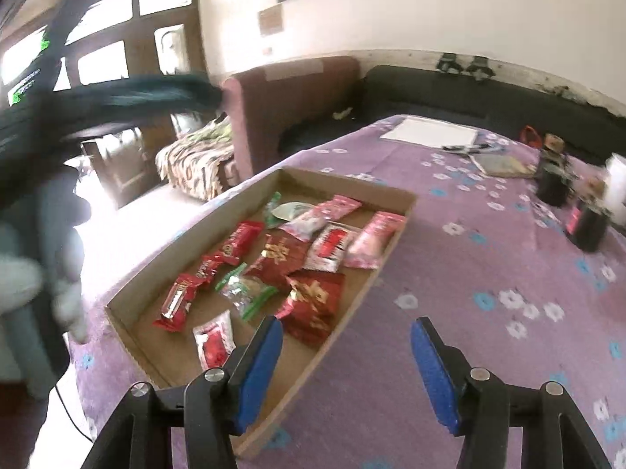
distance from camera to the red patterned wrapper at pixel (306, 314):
196 millimeters
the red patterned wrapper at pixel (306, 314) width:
41 millimeters
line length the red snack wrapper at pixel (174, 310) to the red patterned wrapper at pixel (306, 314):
127 millimeters
